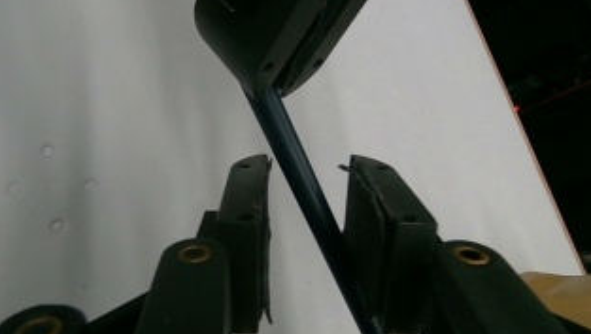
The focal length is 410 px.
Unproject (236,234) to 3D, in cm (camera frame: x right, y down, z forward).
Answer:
(-1.0, 1.2, 7.1)

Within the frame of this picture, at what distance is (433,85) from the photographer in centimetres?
31.7

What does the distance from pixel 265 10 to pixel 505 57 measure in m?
1.61

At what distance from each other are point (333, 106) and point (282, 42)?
13.5cm

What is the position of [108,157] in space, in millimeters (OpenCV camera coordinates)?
(-57, -3, 121)

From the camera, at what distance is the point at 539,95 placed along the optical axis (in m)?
1.87

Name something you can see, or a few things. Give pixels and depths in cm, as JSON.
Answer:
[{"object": "rod", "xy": [303, 180], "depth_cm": 8.8}]

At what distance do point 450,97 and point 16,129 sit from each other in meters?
0.30

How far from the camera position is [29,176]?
0.342 feet

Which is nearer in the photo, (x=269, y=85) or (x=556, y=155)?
(x=269, y=85)

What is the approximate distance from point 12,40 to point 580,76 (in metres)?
2.11

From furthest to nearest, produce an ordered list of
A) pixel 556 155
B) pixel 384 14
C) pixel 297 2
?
1. pixel 556 155
2. pixel 384 14
3. pixel 297 2

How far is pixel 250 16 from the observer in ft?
0.26

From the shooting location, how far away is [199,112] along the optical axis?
152 millimetres

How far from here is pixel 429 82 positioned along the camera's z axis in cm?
31.5

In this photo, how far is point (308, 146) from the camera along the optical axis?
0.19 m

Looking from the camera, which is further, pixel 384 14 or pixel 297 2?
pixel 384 14

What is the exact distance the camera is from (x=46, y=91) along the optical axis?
0.380ft
